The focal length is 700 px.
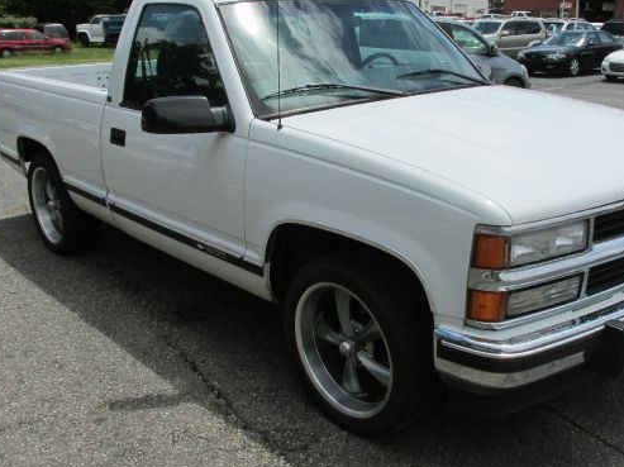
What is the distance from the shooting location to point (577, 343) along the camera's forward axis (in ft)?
7.99

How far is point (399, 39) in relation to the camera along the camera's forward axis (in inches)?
156

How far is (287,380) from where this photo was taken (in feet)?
11.7

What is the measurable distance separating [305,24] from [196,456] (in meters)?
2.14

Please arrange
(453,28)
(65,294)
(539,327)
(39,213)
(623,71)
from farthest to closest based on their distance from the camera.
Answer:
(623,71) → (453,28) → (39,213) → (65,294) → (539,327)

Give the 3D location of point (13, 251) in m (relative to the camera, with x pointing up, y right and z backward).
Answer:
(-0.14, -2.32, -5.60)

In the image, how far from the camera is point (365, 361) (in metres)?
3.04

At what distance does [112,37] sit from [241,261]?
40.8 m

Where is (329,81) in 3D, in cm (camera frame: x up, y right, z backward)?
(74, 9, -342)

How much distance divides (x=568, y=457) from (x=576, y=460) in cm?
3

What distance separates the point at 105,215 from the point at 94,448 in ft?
5.93

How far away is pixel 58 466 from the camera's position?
296 cm

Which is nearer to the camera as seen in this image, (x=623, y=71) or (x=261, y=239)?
(x=261, y=239)

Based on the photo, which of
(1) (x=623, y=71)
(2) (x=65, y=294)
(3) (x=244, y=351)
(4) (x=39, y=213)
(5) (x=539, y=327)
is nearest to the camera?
(5) (x=539, y=327)

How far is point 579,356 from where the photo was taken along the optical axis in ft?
8.09

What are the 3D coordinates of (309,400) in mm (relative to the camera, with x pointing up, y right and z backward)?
(-789, -11, -3343)

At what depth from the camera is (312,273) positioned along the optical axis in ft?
9.75

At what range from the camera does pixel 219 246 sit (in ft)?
11.4

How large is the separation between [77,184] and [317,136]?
2404 mm

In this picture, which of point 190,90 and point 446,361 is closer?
point 446,361

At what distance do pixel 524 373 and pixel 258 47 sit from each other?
2.00 m

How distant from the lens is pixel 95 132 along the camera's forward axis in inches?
172

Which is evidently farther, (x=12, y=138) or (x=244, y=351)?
(x=12, y=138)
